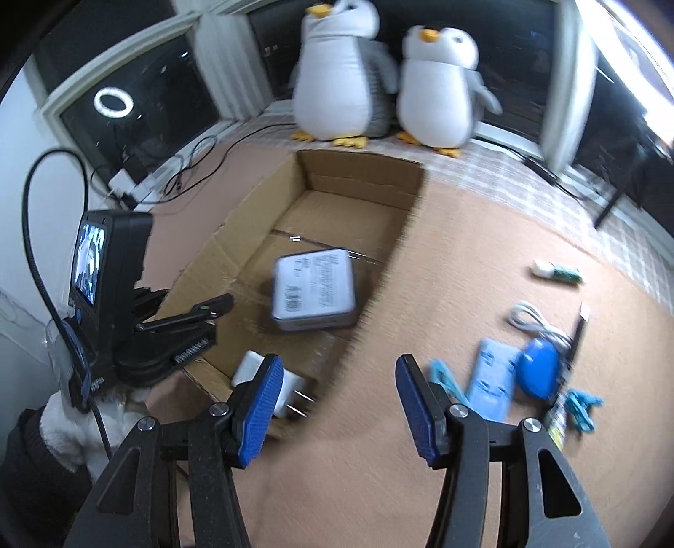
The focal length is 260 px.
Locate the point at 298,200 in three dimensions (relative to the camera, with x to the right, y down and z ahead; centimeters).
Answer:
(-5.0, -11.6, 31.5)

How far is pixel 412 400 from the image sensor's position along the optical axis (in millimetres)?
84

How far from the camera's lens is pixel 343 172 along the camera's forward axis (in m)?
0.281

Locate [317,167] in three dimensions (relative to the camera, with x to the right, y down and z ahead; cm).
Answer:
(-2.6, -15.2, 29.3)

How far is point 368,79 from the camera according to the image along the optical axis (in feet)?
0.975

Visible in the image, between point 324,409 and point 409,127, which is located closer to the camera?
point 324,409

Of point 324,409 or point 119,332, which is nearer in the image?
point 119,332

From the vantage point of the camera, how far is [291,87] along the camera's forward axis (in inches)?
14.92

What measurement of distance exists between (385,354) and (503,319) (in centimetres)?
11.5

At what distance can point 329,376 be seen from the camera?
0.655 feet

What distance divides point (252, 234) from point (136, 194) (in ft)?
1.219

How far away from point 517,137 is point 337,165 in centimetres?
34.3

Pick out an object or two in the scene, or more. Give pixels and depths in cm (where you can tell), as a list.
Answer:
- blue round case (538, 371): 15.7 cm
- light blue card (488, 388): 17.2 cm
- white cable (534, 321)
- tin (314, 291): 21.3 cm
- small tube (555, 272): 19.7 cm
- pen (576, 337)

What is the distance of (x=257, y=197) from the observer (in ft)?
0.859

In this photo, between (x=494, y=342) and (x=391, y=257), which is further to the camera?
(x=391, y=257)

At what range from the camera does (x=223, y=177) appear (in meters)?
0.408

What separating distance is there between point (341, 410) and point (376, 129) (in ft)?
1.327

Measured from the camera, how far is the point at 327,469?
16.9 cm
